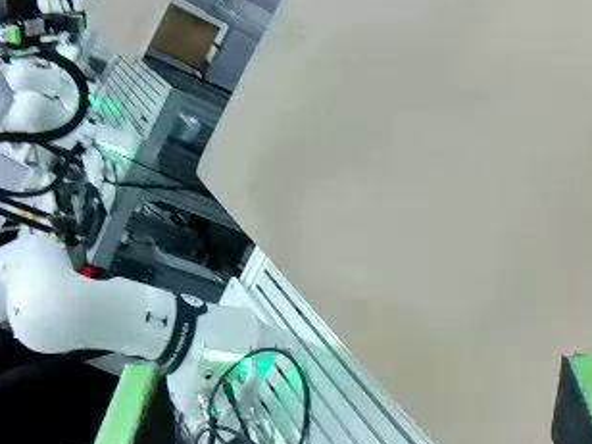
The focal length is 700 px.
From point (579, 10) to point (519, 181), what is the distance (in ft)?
0.556

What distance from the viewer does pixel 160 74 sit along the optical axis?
2.218 metres

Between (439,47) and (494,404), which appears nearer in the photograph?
(494,404)

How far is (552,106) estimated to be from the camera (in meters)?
0.572

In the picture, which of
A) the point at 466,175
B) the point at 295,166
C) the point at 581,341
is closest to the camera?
the point at 581,341

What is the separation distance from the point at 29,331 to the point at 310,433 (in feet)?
1.313

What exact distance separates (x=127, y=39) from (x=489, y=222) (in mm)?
1759

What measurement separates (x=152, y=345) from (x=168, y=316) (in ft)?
0.159

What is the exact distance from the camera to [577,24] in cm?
57.6

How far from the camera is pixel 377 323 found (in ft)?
2.192

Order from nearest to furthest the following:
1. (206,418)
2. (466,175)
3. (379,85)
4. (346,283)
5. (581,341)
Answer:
(581,341)
(466,175)
(346,283)
(379,85)
(206,418)

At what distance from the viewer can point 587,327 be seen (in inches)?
18.76

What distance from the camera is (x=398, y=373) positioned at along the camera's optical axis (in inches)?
24.53

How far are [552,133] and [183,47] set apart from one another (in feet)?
11.271

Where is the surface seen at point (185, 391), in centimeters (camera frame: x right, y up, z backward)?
(-17.2, -26.2, -105.8)

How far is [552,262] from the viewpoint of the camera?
0.521 metres

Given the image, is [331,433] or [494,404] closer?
[494,404]

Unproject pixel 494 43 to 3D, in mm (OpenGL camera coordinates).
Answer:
(197, 178, -663)

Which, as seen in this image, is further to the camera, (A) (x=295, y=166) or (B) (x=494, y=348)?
(A) (x=295, y=166)

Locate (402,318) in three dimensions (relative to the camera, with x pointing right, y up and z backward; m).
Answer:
(0.099, -0.090, -0.644)

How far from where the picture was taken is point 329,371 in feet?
3.041

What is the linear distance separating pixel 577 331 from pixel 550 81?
0.757 feet

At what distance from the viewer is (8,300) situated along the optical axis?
90.9 cm
